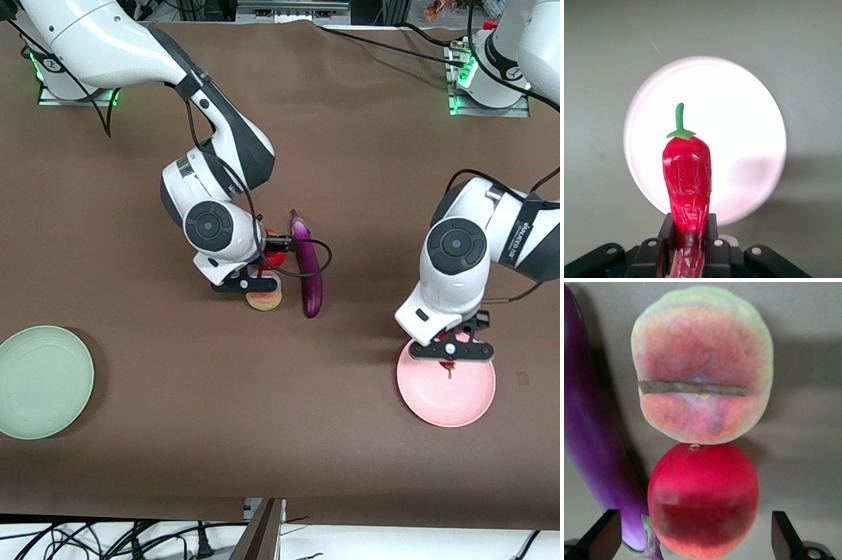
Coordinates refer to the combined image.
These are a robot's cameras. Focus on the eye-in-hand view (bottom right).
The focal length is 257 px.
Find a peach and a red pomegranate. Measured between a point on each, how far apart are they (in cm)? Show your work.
Peach: at (701, 363), depth ~ 11.3 cm
Red pomegranate: at (702, 509), depth ~ 14.6 cm
Gap across the image ~ 7.6 cm
Depth gap = 14.6 - 11.3 = 3.3 cm
Distance = sqrt(gap across the image**2 + depth gap**2) = sqrt(7.6**2 + 3.3**2) = 8.3 cm
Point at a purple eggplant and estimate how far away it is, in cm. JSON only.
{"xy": [572, 410], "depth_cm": 17.2}
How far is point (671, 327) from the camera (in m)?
0.11
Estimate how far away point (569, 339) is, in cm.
15.8
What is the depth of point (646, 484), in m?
0.23
